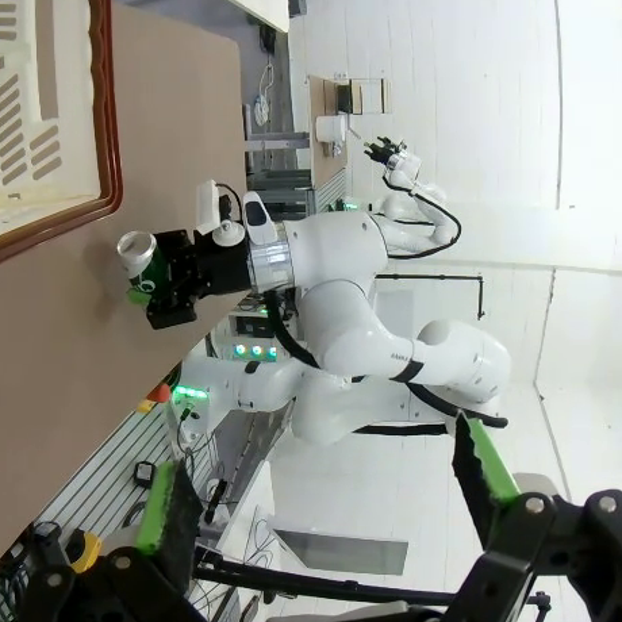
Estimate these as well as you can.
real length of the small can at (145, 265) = 85 millimeters
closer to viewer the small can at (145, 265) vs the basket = The basket
